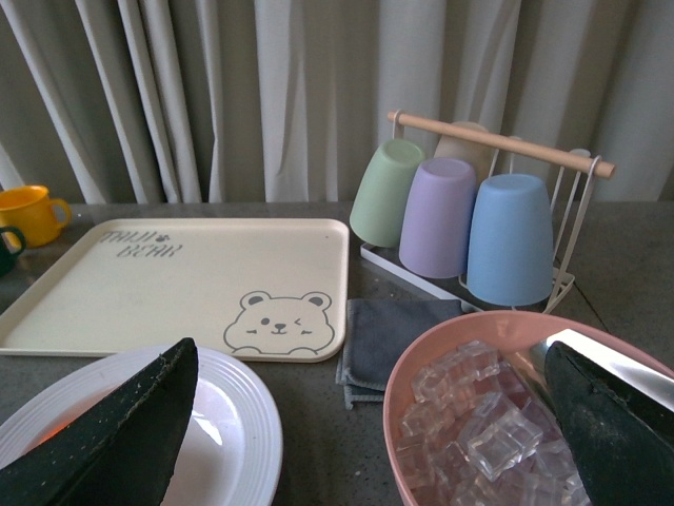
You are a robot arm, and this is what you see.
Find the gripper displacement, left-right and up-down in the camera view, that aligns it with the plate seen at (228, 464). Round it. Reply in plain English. 0.09 m left and 0.22 m down in the gripper's own frame.
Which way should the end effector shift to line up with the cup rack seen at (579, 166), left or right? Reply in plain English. Confirmed: right.
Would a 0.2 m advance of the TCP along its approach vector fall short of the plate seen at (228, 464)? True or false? False
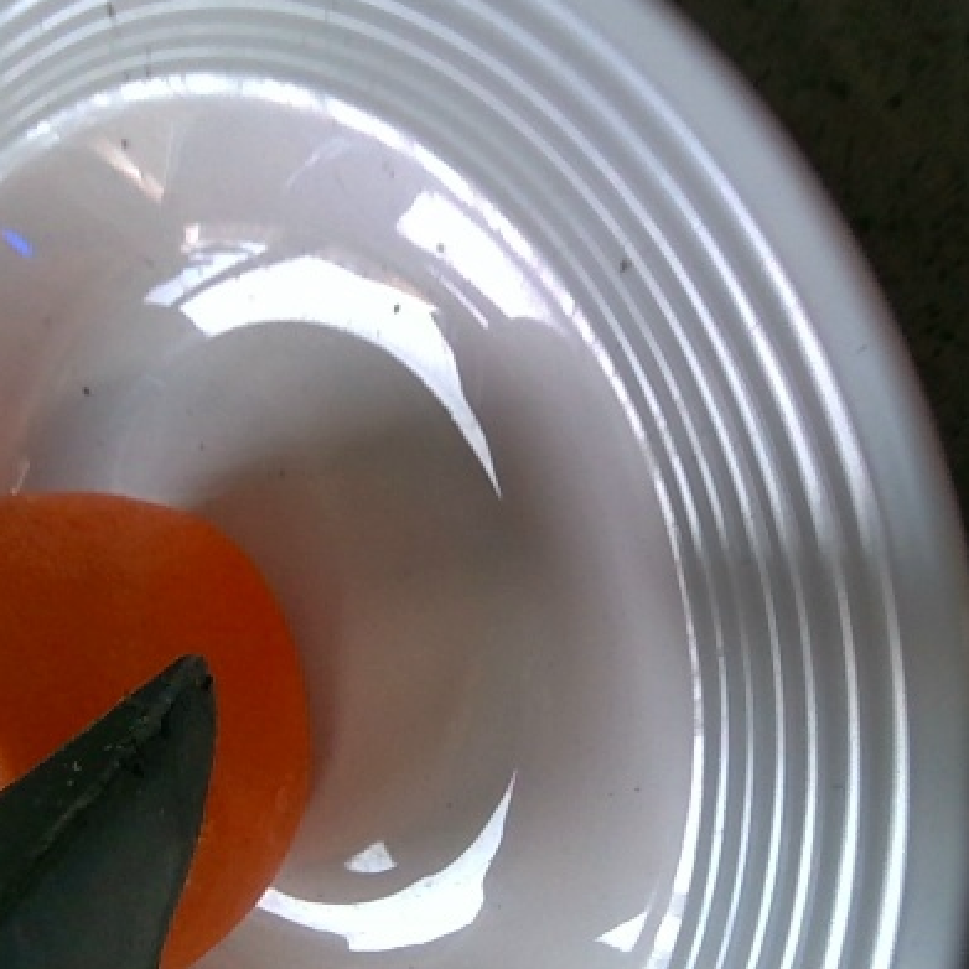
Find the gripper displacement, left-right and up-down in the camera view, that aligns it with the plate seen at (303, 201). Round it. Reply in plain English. 0.04 m left and 0.03 m up in the gripper's own frame.
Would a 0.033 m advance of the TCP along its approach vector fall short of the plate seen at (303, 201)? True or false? True
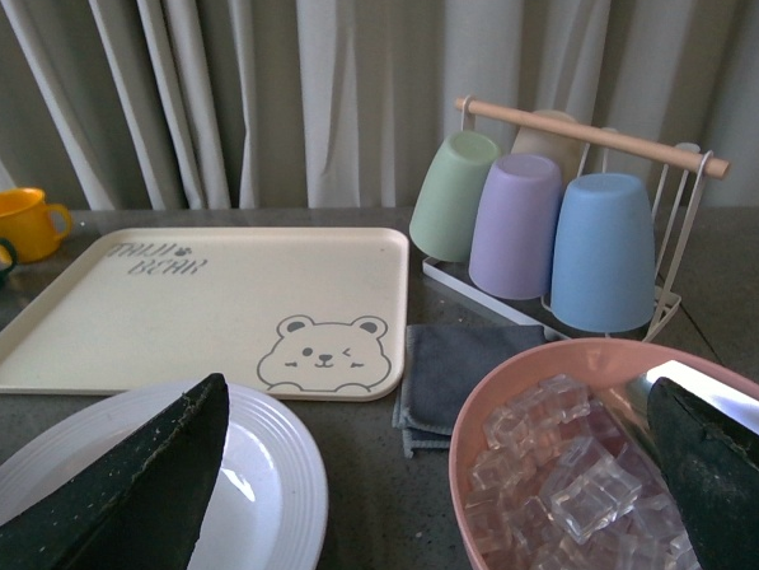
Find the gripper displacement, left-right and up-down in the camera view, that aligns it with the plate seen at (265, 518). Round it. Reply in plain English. 0.09 m left and 0.21 m down in the gripper's own frame.
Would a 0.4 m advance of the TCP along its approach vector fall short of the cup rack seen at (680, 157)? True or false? False
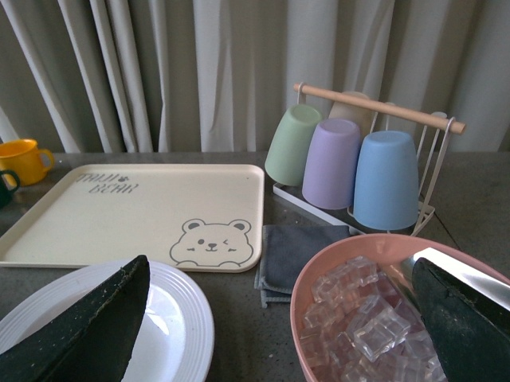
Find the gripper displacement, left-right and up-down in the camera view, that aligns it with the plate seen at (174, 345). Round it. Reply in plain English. 0.09 m left and 0.21 m down in the gripper's own frame.
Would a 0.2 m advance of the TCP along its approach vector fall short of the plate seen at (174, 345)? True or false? False
